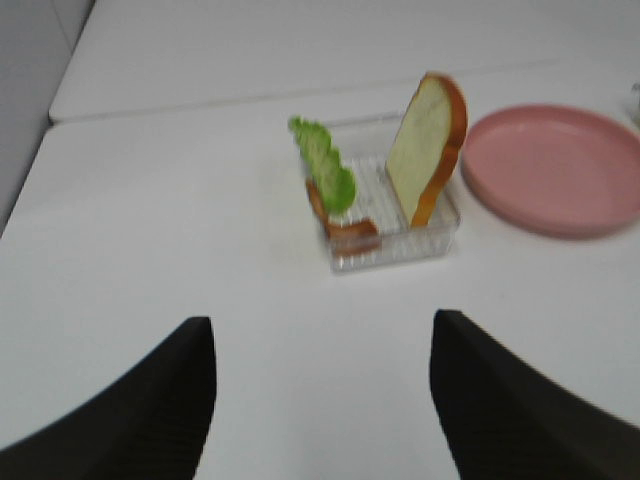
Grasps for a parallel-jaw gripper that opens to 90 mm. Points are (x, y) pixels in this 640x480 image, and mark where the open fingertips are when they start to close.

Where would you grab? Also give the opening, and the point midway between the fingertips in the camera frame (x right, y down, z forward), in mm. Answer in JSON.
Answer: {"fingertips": [[299, 195], [361, 183]], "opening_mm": 71, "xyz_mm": [14, -32, 548]}

